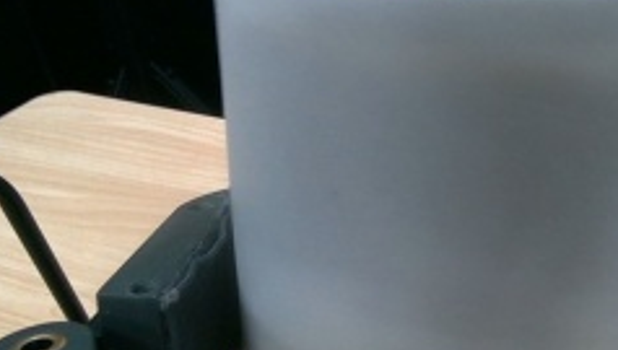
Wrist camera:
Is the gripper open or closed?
I can't tell for sure, because only part of the dark hardware at the lower left is in view and a large pale grey object hides the rest.
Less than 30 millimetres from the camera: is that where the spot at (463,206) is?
nope
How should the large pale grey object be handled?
Grip it gently and evenly, since its material and sturdiness aren't clear from this view.
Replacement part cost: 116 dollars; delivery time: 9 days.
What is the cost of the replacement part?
The replacement part costs 116 dollars.
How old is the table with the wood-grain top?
I can't tell the table's age from this photo.
